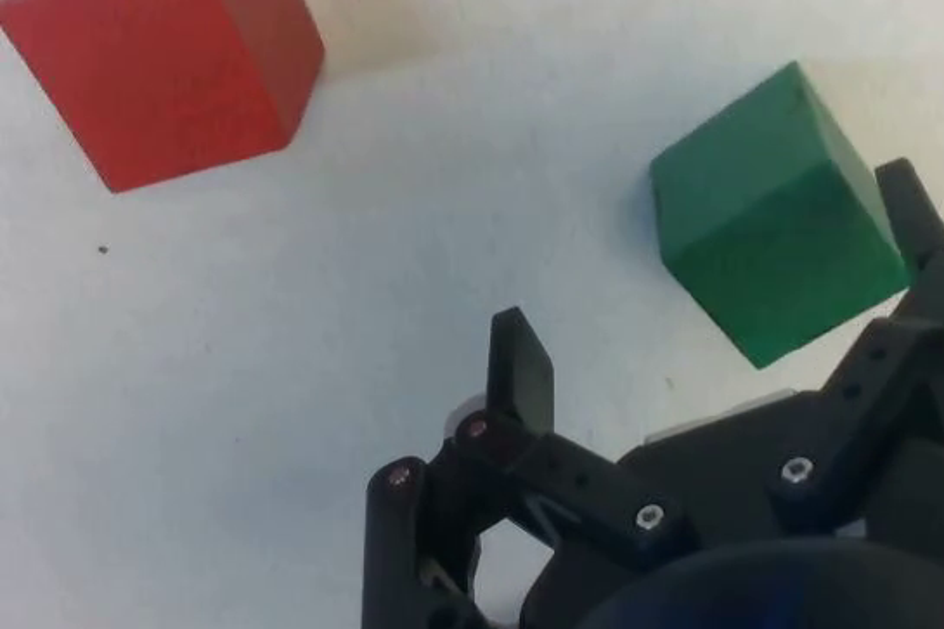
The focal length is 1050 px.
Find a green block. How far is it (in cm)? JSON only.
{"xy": [780, 213], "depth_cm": 25.7}
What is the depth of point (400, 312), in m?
0.346
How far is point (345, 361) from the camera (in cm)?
36.0
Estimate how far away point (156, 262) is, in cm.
33.2
